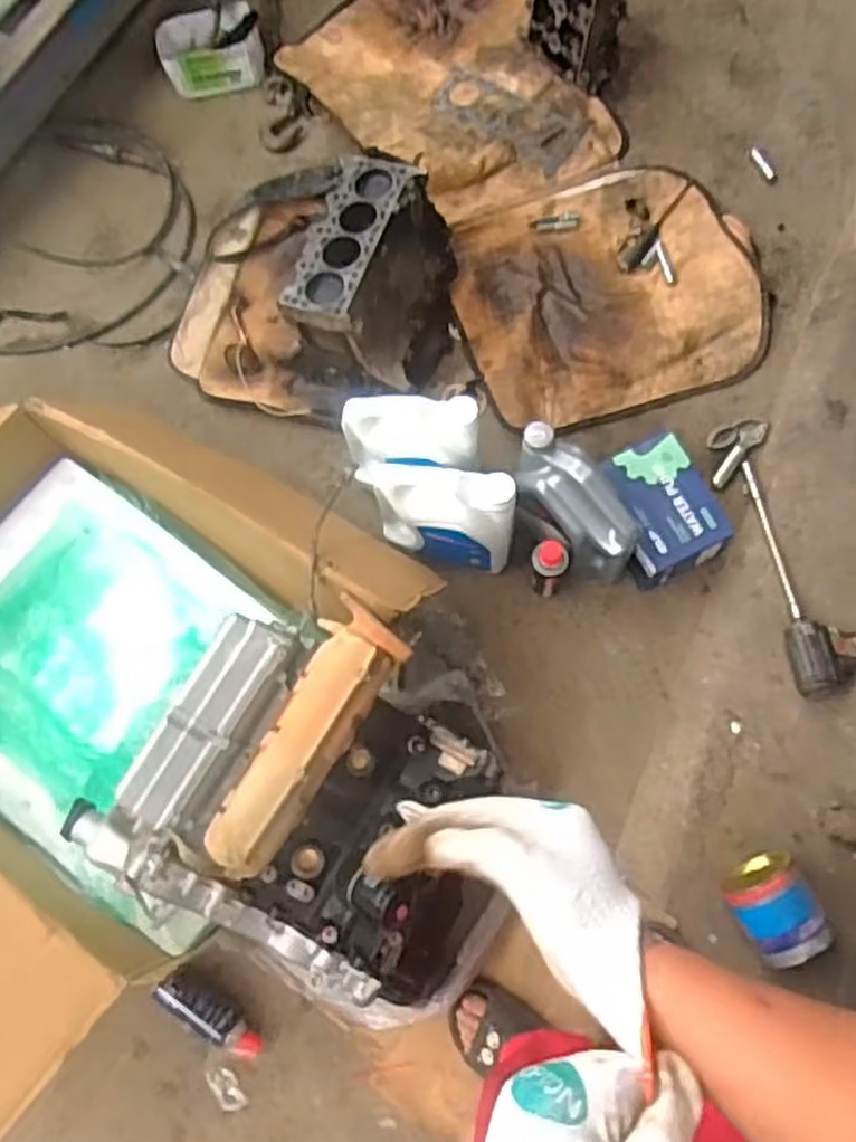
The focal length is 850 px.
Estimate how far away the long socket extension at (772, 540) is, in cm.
146.5
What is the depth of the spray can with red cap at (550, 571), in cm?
142.8
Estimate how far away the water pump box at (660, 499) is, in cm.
146.7
